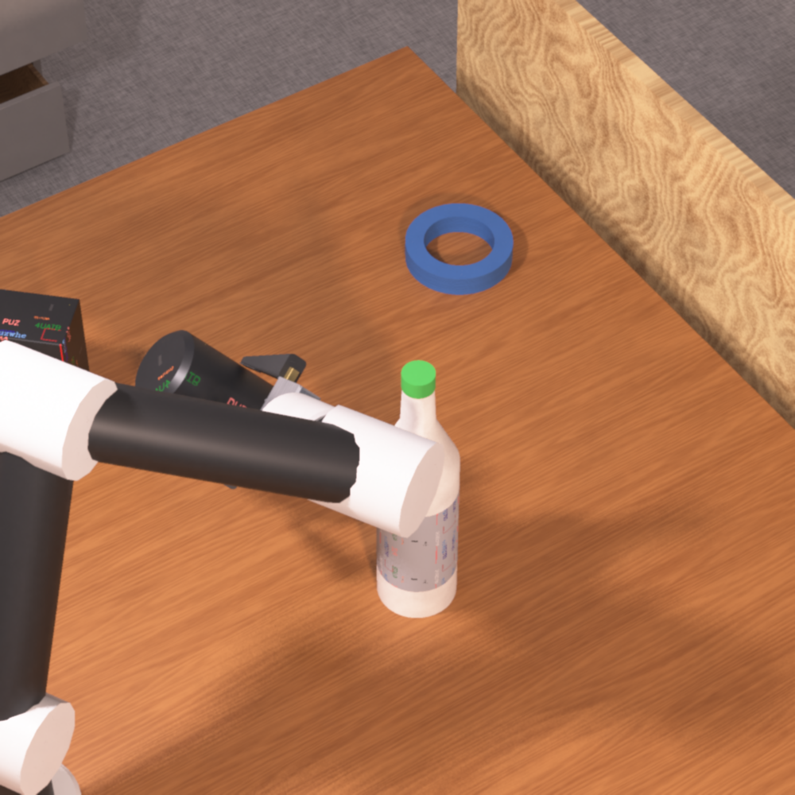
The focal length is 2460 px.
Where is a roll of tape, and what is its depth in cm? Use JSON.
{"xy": [459, 274], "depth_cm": 259.7}
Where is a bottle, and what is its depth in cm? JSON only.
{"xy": [433, 548], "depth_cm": 225.1}
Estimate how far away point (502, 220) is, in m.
2.65
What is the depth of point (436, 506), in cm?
220.8
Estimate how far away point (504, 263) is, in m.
2.61
